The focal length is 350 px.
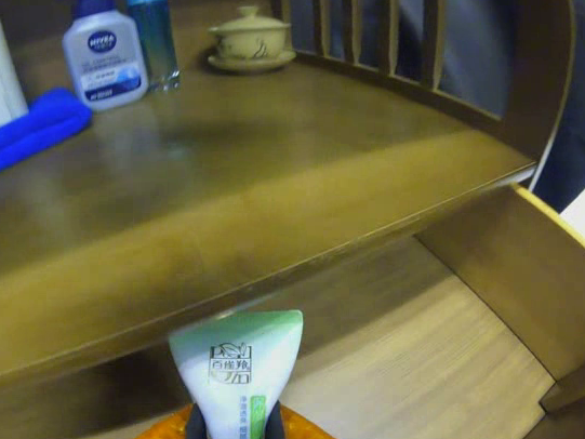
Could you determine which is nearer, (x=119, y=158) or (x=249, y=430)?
(x=249, y=430)

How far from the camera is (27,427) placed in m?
0.146

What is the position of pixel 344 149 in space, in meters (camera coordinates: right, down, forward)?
(0.030, -0.045, 0.194)

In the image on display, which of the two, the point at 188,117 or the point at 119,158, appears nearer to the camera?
the point at 119,158

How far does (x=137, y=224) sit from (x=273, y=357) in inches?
3.37

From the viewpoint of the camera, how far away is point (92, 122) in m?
0.250

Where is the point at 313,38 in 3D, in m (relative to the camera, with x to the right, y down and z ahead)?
(0.030, -0.232, 0.345)

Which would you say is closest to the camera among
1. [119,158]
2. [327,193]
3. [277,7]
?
[327,193]

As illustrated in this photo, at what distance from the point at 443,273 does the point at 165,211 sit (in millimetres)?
211

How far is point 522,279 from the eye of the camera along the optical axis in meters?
0.202

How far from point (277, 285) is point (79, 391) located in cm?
17.3

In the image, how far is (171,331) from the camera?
0.105m

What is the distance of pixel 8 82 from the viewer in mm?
201

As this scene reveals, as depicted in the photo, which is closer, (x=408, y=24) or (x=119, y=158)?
(x=119, y=158)

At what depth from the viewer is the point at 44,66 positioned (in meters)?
0.276

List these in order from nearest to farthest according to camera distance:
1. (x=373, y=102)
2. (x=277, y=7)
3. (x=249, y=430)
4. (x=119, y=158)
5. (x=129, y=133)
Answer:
(x=249, y=430) → (x=119, y=158) → (x=129, y=133) → (x=373, y=102) → (x=277, y=7)

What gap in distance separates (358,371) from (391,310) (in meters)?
0.056

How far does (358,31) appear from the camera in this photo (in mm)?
282

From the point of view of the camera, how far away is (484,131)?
0.219m

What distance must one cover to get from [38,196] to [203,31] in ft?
0.992

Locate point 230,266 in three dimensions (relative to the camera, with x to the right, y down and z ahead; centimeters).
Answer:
(-2.2, 1.9, 12.3)

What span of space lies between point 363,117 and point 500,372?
0.713 feet

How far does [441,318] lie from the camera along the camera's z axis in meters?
0.224
